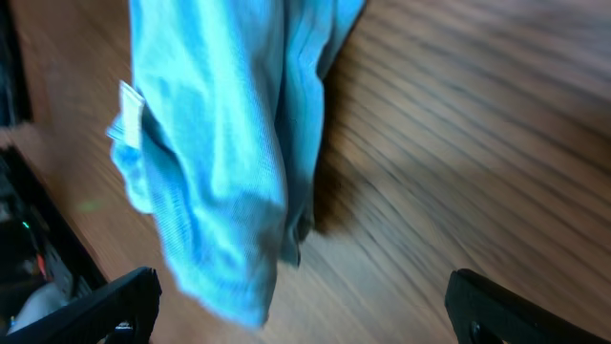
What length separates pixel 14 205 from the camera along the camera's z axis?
1.375ft

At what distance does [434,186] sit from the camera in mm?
153

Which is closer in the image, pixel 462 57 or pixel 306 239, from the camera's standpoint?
pixel 462 57

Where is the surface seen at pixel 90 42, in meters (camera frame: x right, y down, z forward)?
(-0.200, -0.120, 0.288)

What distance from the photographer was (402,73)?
5.86 inches

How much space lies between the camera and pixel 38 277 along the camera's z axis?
17.59 inches

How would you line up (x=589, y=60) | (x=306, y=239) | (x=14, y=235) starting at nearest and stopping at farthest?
(x=589, y=60), (x=306, y=239), (x=14, y=235)

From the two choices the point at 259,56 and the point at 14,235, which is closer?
the point at 259,56

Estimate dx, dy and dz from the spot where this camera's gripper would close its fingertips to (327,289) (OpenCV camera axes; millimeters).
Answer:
(17, 44, 111)

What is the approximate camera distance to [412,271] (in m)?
0.170

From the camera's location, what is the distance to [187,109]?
0.155 meters

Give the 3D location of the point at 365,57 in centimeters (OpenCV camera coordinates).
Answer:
(3.2, -5.7, 15.7)

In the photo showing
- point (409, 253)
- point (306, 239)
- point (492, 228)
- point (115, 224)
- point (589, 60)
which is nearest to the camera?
point (589, 60)

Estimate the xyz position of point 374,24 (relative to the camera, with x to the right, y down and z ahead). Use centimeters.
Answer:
(3.5, -7.1, 15.0)

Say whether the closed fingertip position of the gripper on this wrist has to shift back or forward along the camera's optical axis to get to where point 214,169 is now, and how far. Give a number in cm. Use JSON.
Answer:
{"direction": "forward", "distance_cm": 5.6}

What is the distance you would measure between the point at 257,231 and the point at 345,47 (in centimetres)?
10.4

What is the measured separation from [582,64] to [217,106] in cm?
14.8

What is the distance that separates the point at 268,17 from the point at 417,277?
0.152 metres

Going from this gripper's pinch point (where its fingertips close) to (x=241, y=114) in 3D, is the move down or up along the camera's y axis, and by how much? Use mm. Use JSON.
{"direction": "up", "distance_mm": 60}

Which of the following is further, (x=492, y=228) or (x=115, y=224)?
(x=115, y=224)

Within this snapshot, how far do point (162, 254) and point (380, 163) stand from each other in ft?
0.804

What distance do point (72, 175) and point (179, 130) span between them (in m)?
0.318

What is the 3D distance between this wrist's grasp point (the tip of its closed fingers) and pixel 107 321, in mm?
51

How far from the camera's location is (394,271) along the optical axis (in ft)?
0.578

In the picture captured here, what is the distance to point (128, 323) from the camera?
0.080m

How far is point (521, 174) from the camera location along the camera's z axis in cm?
13.3

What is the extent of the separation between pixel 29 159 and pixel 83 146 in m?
0.181
